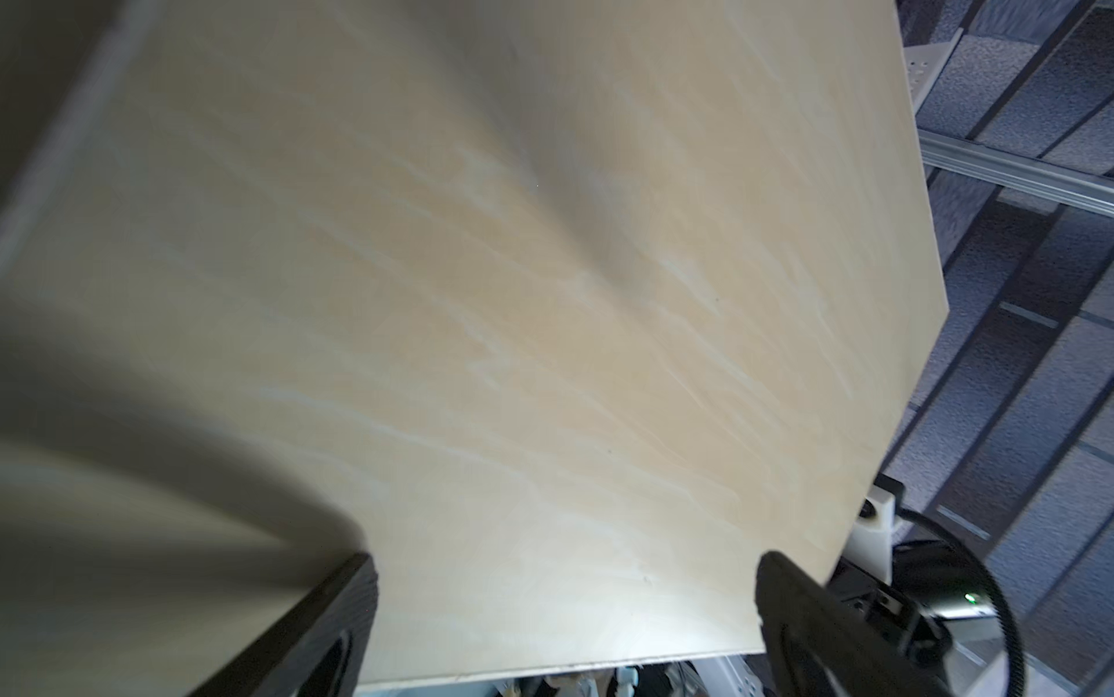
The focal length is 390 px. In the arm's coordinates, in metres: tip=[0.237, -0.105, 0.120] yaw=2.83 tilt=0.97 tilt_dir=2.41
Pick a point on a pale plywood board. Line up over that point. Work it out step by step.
Pale plywood board: at (496, 286)
Spot straight below the gripper: (470, 486)
Error right in the image ≈ 0.031 m
Error up in the image ≈ 0.041 m
Image right, in the arm's axes = (cos(yaw), sin(yaw)) = (cos(2.83), sin(2.83)) = (-0.952, 0.307)
Image up, in the arm's axes = (-sin(yaw), cos(yaw)) = (-0.307, -0.952)
Move = error right × image right + error up × image up = 0.031 × (-0.952, 0.307) + 0.041 × (-0.307, -0.952) = (-0.042, -0.030) m
Goal = tip + move = (0.237, -0.105) + (-0.042, -0.030) = (0.195, -0.135) m
Distance to move = √((-0.042)² + (-0.030)²) = 0.052 m
Lined up before the move (within 0.02 m)? 0.052 ≥ 0.02, so no
